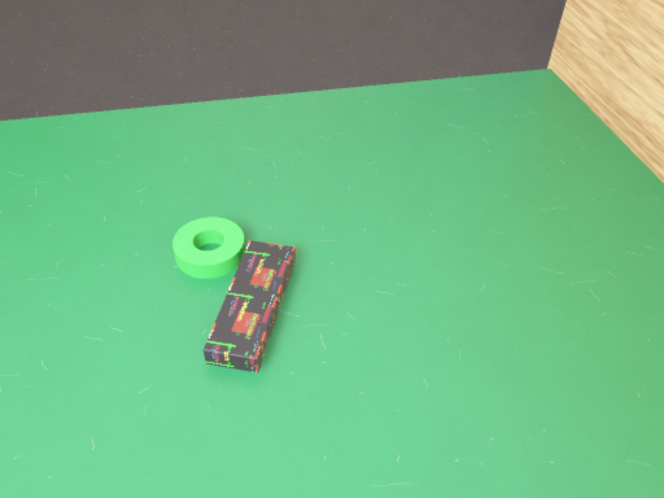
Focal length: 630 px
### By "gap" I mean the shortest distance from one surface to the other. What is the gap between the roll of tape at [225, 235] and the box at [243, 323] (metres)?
0.005 metres

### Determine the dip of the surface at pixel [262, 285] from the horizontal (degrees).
0°

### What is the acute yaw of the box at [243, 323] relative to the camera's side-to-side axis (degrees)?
79°

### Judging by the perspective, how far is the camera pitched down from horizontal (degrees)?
44°

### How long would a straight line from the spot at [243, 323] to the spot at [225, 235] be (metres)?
0.122 metres

